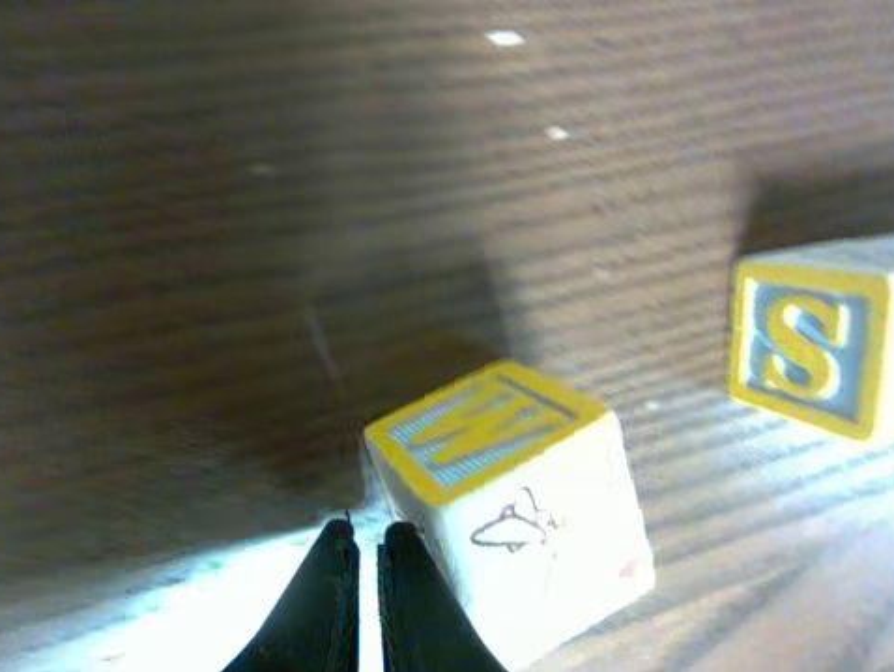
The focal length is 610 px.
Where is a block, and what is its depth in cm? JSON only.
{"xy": [500, 457], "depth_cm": 8.6}
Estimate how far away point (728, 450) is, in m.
0.14
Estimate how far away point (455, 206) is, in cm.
10.1
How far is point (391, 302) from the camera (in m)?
0.10
